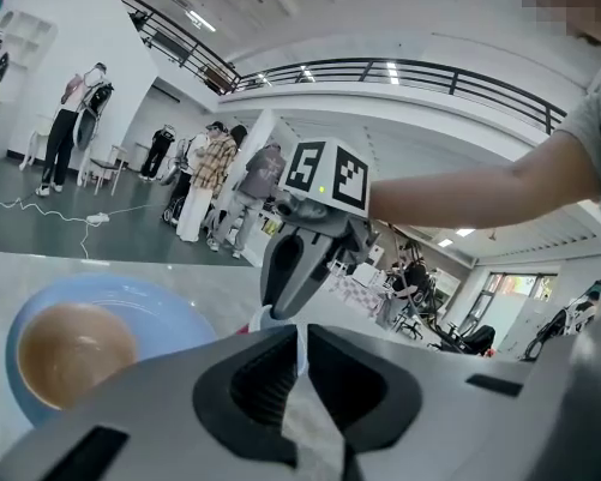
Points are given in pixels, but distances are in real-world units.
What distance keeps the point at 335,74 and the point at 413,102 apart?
1.566 metres

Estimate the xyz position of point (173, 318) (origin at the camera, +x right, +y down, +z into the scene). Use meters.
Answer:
(-0.190, 0.118, 0.229)

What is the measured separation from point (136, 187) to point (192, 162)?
1815mm

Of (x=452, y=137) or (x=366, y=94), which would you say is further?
(x=366, y=94)

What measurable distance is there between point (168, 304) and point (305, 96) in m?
3.011

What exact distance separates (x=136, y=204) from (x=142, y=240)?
109.6 centimetres

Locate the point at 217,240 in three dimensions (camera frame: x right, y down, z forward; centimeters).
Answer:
(-113.1, 0.2, 235.9)

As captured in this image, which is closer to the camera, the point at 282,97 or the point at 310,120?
the point at 282,97

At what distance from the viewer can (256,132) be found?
2700 millimetres

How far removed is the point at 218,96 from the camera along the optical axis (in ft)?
11.821

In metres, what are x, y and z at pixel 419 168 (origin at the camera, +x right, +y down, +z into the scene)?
(1.992, -1.206, 2.598)

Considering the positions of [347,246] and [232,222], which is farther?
[232,222]

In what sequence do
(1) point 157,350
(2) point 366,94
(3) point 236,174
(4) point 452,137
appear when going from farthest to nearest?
(3) point 236,174 → (2) point 366,94 → (4) point 452,137 → (1) point 157,350

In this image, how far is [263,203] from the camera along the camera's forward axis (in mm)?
2365

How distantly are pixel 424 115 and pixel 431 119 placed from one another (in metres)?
0.086

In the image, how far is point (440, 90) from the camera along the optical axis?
1495mm

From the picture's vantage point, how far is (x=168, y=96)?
3070 millimetres

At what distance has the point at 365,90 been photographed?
5.582ft

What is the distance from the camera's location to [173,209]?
7.297 feet

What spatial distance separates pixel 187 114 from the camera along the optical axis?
3628 mm

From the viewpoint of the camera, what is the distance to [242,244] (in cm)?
245.2

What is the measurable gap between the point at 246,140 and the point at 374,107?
205.1cm

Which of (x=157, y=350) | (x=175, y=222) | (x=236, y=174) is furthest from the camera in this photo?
(x=236, y=174)
